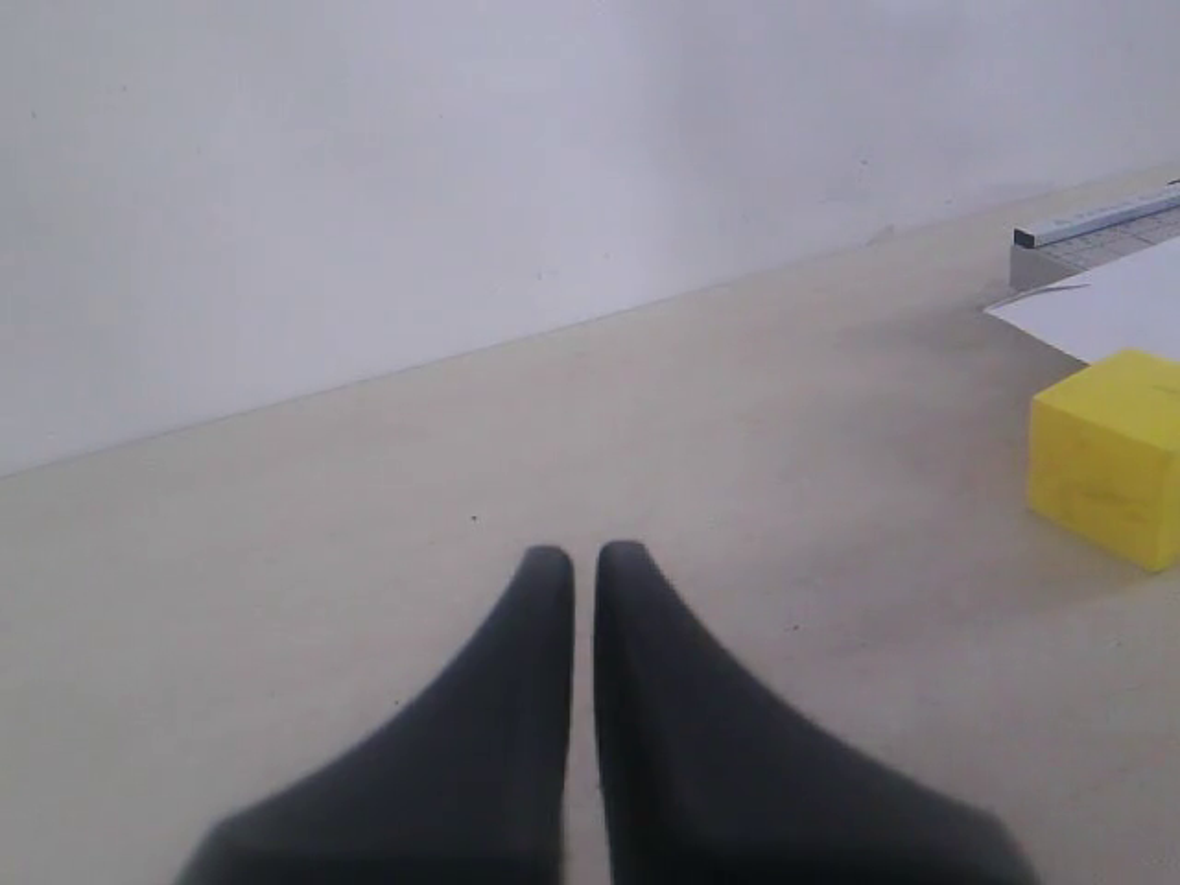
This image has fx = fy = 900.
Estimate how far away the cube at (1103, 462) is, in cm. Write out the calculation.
Real size ~ 8.2 cm
Endpoints: (1103, 358), (1103, 548)
Size in pixels = 548 - 358 = 190 px
Depth = focal length * real size / size in pixels = 900 * 8.2 / 190 = 38.8 cm
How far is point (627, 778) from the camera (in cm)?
7.8
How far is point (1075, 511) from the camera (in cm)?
39.1
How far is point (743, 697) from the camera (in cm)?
7.8
